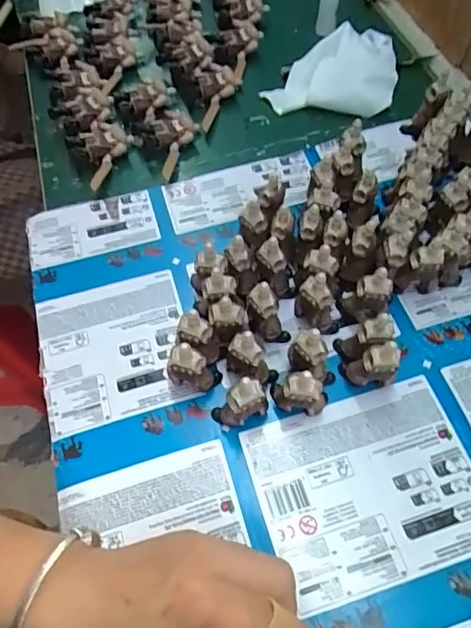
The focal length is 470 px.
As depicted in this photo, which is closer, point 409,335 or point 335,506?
point 335,506

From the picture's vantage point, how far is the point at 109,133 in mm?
428

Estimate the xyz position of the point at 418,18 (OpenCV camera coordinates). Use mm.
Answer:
(204, -329, 525)

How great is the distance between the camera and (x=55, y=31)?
51.7 centimetres

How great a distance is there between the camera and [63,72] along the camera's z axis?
0.467 meters

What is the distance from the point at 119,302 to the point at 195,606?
0.219 m

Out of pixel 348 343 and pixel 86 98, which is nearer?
pixel 348 343

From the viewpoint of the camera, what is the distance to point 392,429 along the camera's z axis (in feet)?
1.026

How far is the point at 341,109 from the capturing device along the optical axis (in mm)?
454

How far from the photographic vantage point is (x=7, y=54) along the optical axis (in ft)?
2.264

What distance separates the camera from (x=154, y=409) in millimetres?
323

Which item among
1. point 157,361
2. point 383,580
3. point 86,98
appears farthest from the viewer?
point 86,98

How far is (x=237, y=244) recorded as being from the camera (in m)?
0.321

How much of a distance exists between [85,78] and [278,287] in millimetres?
308

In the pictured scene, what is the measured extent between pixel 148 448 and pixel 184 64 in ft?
1.247

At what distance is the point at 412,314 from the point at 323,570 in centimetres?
18.8

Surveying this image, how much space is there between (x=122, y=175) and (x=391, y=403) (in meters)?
0.306

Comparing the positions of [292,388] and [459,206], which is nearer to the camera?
[292,388]

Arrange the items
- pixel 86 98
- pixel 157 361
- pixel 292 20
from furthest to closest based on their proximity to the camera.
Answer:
pixel 292 20 → pixel 86 98 → pixel 157 361

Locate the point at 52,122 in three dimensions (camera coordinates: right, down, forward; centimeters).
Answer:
(-17.8, -18.6, 45.8)

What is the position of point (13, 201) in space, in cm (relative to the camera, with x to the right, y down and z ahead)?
(-27.9, -14.1, 59.3)

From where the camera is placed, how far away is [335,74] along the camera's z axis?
44.9cm

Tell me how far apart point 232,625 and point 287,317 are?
20.3 cm
